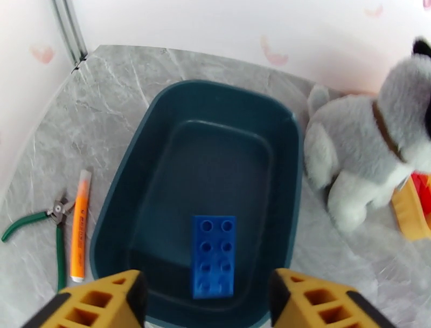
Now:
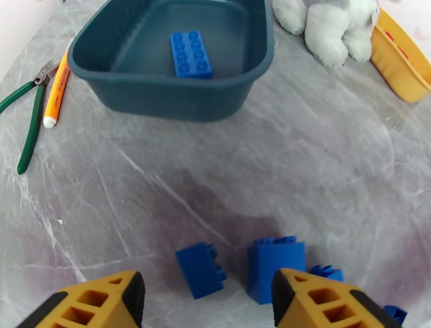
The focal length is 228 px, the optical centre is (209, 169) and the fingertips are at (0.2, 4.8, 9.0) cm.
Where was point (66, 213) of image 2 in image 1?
out of view
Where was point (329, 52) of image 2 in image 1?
[347, 222]
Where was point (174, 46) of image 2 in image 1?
[196, 242]
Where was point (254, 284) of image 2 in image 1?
out of view
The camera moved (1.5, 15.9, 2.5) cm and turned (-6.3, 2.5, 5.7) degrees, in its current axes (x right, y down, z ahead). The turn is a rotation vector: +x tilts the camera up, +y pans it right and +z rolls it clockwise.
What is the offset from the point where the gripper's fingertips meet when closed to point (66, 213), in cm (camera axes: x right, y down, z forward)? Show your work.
Match in image 1: out of view, so can't triangulate
Depth by eye ~ 15.6 cm
Right of the camera ~ -11.8 cm
Down from the camera ~ 3.6 cm
Offset = (right, down, depth) - fingertips = (-11.8, 3.6, 15.6) - (0.2, 4.8, 9.0) = (-12.0, -1.2, 6.6) cm
Would closing now pinch that exact spot? no
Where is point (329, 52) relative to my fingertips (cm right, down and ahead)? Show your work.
Match in image 1: (347, 222)
Lens distortion: too large to triangulate
Depth by eye ~ 21.2 cm
Right of the camera ~ 14.4 cm
Down from the camera ~ -13.9 cm
Offset = (right, down, depth) - fingertips = (14.4, -13.9, 21.2) - (0.2, 4.8, 9.0) = (14.2, -18.7, 12.2) cm
Would closing now pinch that exact spot? no
